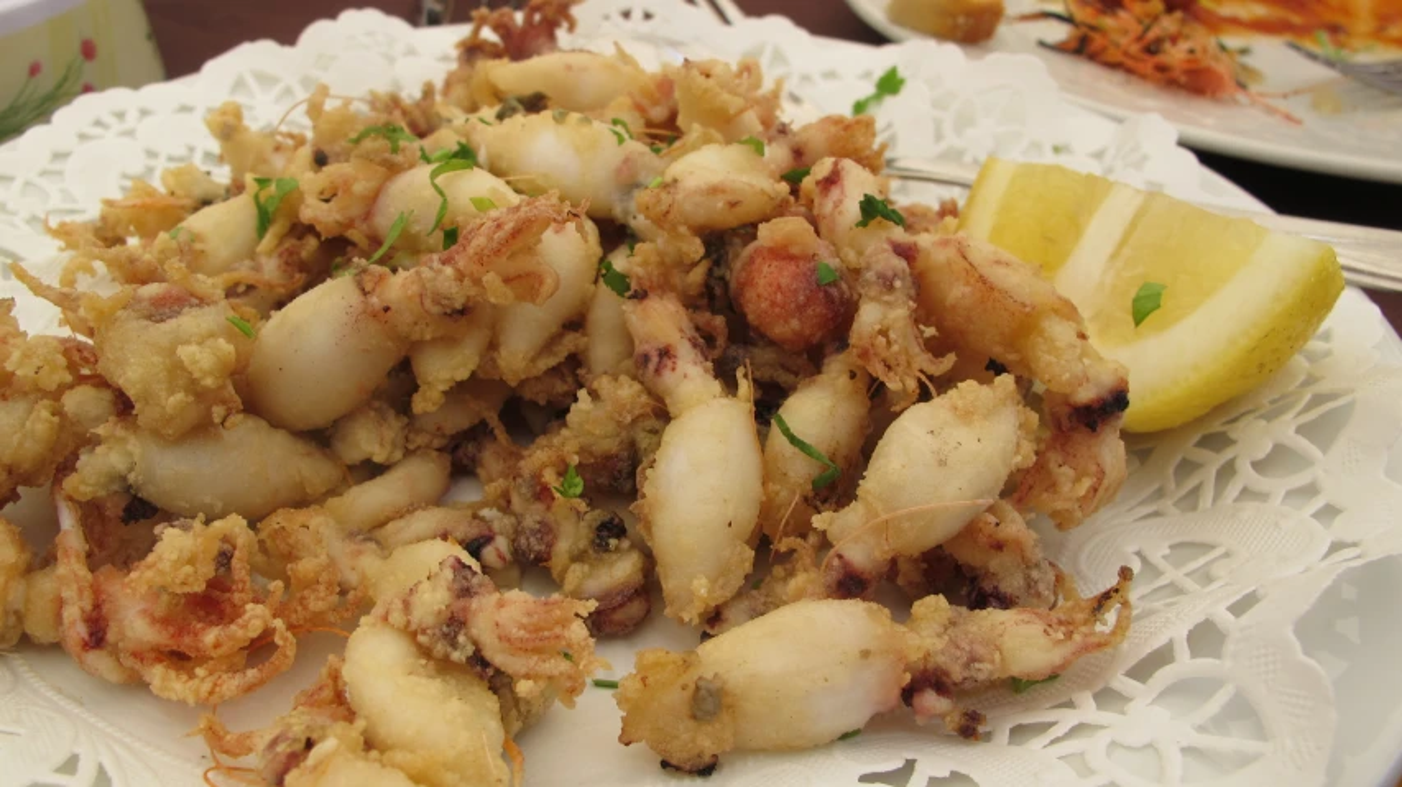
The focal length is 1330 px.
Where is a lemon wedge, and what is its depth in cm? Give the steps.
Position in the image: (1171, 258)
Opposite edges: (970, 193), (1299, 347)
Apparent size = sqrt((1299 - 970)**2 + (347 - 193)**2) = 363 px
Actual size ~ 6.1 cm
Distance from the camera = focal length * actual size / apparent size = 1330 * 6.1 / 363 = 22.3 cm
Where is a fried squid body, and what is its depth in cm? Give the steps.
Position in the image: (847, 672)
Opposite edges: (625, 712), (1128, 618)
Apparent size = sqrt((1128 - 625)**2 + (712 - 618)**2) = 512 px
Actual size ~ 6.7 cm
Distance from the camera = focal length * actual size / apparent size = 1330 * 6.7 / 512 = 17.4 cm
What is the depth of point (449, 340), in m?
0.207
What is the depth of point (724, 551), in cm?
19.0
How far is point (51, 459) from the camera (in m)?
0.194
